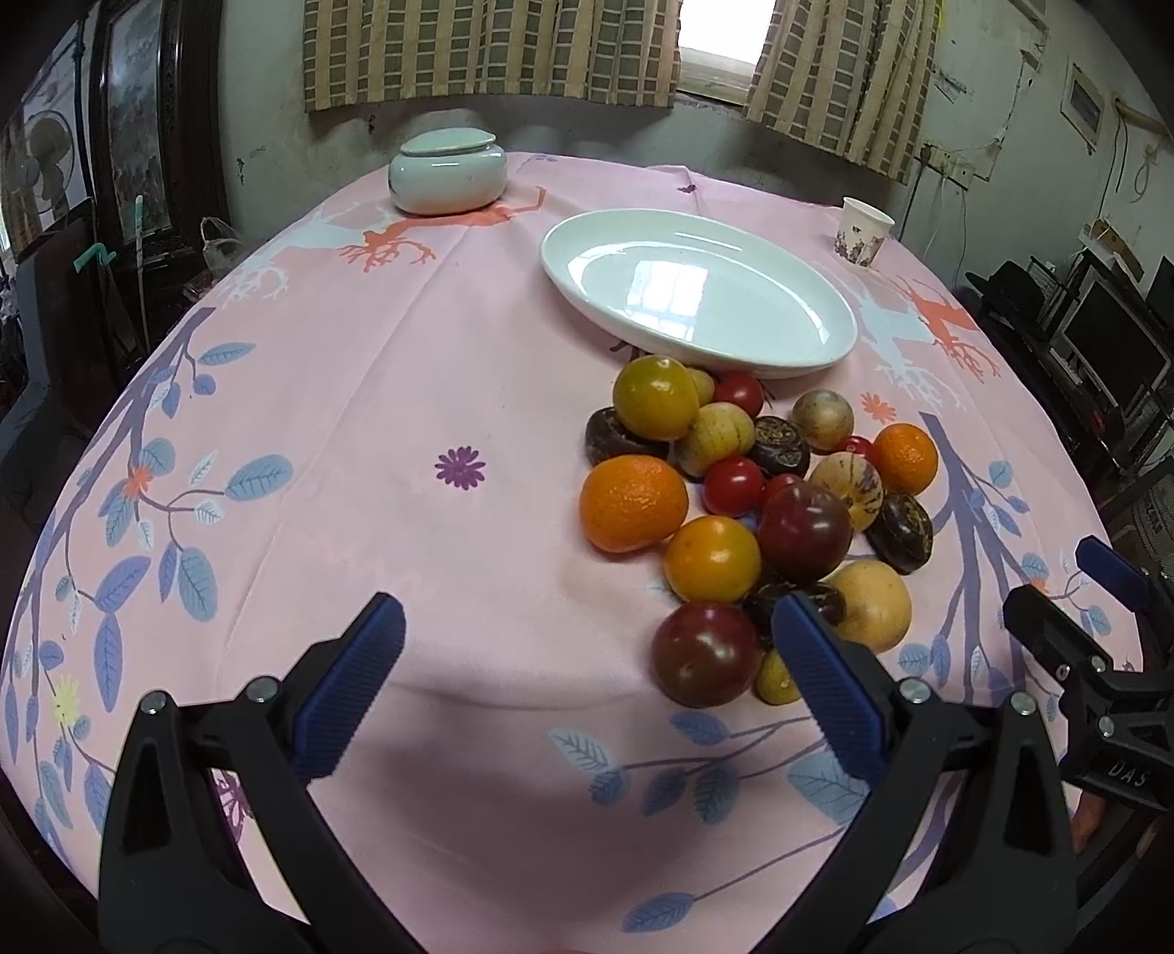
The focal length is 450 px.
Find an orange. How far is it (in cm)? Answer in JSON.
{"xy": [633, 501], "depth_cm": 17.1}
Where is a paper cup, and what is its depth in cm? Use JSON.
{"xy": [866, 227], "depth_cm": 40.9}
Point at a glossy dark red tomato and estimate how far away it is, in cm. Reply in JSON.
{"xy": [731, 492], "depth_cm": 20.1}
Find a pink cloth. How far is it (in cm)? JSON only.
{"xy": [373, 405], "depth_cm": 23.2}
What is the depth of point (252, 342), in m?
0.249
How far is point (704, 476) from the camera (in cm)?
21.9
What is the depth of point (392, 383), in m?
0.244
